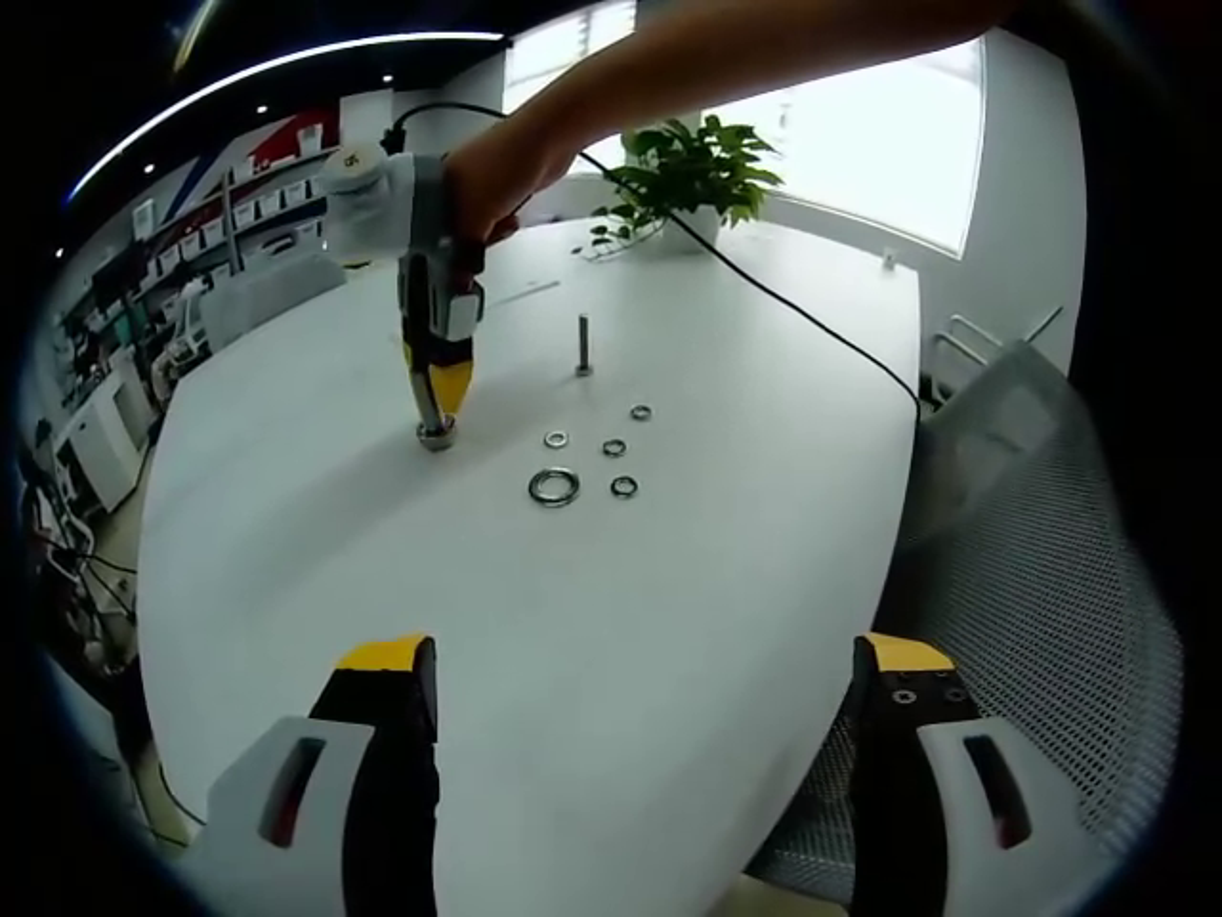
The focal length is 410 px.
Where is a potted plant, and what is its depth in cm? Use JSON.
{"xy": [697, 172], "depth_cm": 72.7}
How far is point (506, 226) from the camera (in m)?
0.23
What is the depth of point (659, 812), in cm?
12.3
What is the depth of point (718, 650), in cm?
18.5
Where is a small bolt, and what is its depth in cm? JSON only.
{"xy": [583, 344], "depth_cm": 37.2}
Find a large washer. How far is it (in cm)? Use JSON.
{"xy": [556, 488], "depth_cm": 26.6}
